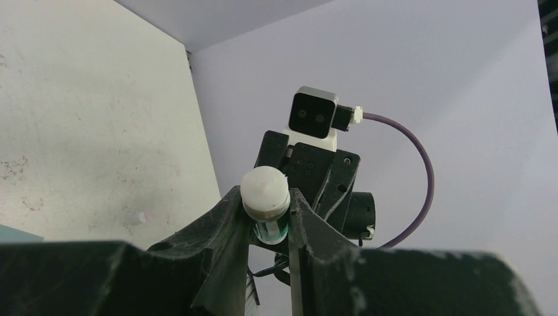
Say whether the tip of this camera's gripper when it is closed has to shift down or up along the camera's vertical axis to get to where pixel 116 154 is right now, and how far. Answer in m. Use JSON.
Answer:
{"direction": "up", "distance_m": 0.030}

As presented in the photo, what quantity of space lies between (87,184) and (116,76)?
23.4cm

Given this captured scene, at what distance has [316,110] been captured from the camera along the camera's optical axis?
277 millimetres

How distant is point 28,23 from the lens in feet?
1.339

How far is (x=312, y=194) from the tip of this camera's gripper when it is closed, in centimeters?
11.0

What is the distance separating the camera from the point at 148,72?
0.653m

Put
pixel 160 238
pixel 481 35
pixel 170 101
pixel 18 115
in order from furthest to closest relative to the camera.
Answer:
pixel 481 35, pixel 170 101, pixel 160 238, pixel 18 115

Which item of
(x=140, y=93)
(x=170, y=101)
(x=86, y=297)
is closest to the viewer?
(x=86, y=297)

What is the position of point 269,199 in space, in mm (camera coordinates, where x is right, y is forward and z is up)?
(-3, 109, -15)

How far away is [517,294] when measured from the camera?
0.107ft

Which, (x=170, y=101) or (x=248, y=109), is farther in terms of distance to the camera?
(x=248, y=109)

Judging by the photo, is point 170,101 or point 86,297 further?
point 170,101

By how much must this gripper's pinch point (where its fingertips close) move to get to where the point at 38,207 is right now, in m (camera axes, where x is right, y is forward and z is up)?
(-0.302, 0.212, -0.042)

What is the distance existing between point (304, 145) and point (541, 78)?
0.844 metres

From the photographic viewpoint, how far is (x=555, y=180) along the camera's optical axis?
0.750 m

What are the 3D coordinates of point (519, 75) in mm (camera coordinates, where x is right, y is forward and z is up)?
(644, 749, 229)

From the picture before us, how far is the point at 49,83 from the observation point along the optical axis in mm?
415

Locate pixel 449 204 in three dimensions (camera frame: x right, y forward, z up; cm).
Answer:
(48.6, 79.7, -12.1)

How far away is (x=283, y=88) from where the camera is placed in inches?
33.89

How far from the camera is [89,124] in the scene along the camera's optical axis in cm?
46.6

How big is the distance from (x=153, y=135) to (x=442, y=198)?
776mm

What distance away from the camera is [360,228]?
318 millimetres

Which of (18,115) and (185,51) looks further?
(185,51)

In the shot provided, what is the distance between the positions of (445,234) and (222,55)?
2.796ft

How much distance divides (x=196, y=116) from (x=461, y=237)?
83.0 centimetres

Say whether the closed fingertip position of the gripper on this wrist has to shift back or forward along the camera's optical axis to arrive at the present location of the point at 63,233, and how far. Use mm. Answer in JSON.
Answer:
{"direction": "forward", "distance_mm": 235}

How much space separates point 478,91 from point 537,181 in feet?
0.944
